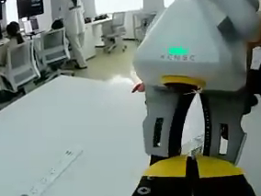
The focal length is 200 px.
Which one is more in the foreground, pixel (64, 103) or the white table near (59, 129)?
The white table near (59, 129)

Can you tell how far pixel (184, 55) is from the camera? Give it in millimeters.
Approximately 96 millimetres

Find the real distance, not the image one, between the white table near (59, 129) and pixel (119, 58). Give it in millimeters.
Approximately 3487 millimetres

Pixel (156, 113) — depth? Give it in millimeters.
Approximately 164 millimetres

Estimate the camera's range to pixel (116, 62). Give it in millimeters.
Approximately 3881 millimetres

